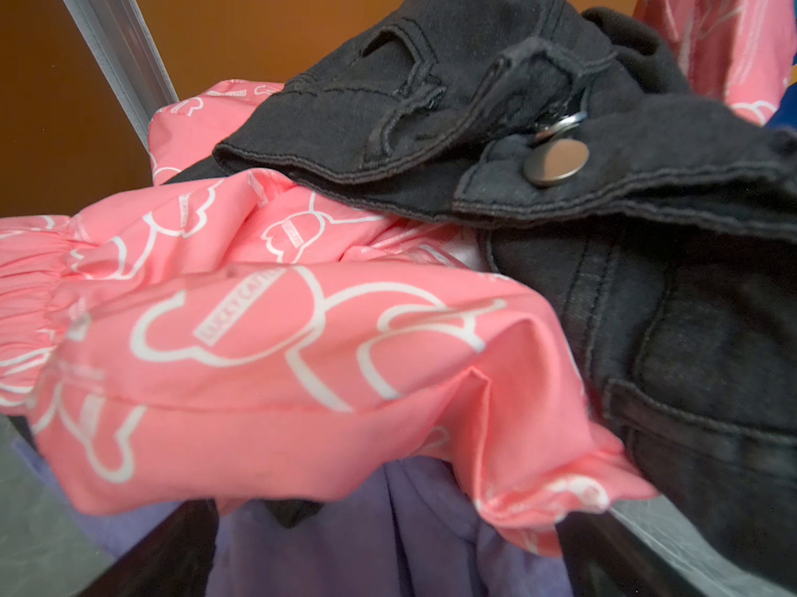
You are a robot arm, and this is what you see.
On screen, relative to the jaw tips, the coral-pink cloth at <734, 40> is higher.
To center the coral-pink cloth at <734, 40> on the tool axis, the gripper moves 0.150 meters to the right and 0.116 meters up.
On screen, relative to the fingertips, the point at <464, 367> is higher.
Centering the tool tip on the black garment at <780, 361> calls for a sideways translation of 0.090 meters to the right.
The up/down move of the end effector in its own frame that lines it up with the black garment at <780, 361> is 0.041 meters up.
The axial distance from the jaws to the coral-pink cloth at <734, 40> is 0.120 meters.
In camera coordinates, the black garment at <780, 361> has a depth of 0.080 meters.
